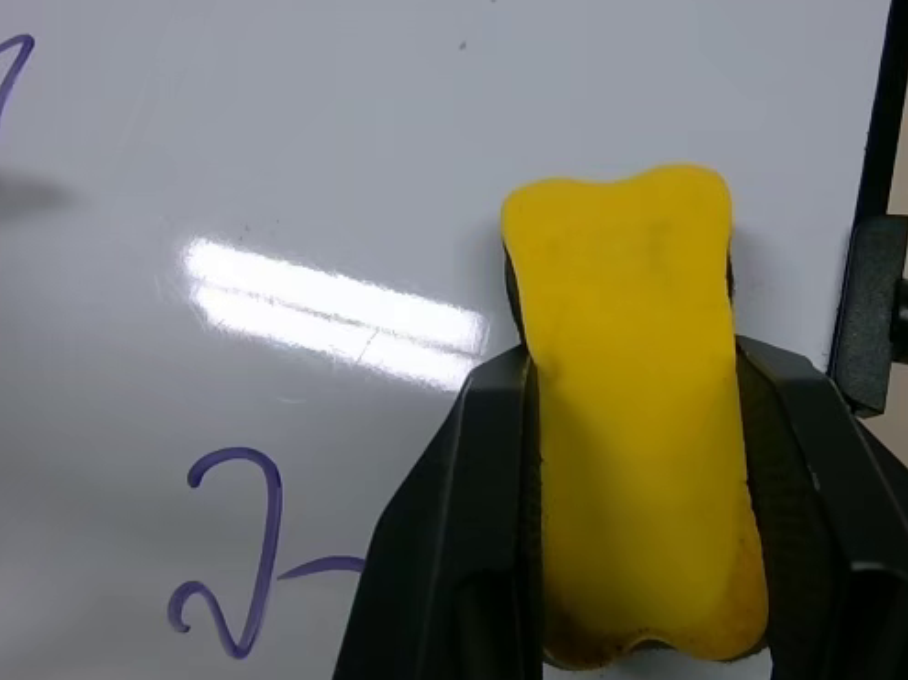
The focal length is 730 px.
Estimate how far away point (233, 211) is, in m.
0.129
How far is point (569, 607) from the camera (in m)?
0.089
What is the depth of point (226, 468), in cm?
11.8
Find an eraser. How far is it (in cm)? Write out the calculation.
Location: (633, 435)
Edge pixels: (613, 182), (656, 642)
Size in the image = sqrt((656 - 613)**2 + (642 - 182)**2) = 462 px
Real size ~ 6.3 cm
Distance = focal length * real size / size in the image = 730 * 6.3 / 462 = 10.0 cm
